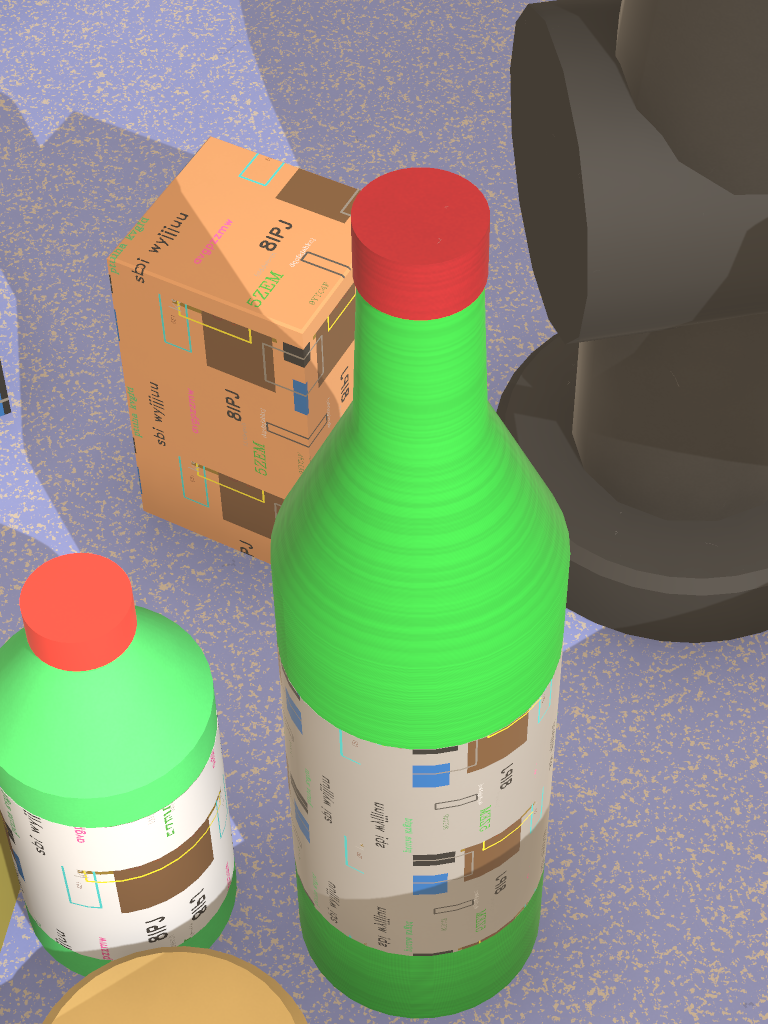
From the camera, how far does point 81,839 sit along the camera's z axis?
2.134 ft

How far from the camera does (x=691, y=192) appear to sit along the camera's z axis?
657 mm

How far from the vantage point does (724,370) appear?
72.6 cm

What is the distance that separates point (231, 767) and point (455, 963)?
119 millimetres

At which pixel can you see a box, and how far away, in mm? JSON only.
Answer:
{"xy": [235, 338], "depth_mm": 732}

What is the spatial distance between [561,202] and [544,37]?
0.158 ft

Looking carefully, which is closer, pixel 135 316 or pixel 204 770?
pixel 204 770

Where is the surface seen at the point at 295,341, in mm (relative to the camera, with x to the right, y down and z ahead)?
(-27, -53, 718)

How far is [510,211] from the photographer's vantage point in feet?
3.05

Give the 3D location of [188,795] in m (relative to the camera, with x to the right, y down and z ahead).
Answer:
(-0.055, 0.080, 0.655)

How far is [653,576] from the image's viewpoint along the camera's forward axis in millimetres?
771

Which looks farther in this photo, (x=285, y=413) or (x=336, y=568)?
(x=285, y=413)

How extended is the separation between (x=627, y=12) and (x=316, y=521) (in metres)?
0.18

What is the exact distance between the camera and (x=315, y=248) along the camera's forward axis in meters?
0.74

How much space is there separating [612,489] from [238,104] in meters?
0.28

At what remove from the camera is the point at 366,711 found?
1.913 feet

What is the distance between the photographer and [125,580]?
24.45 inches

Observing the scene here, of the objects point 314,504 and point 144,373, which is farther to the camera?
point 144,373
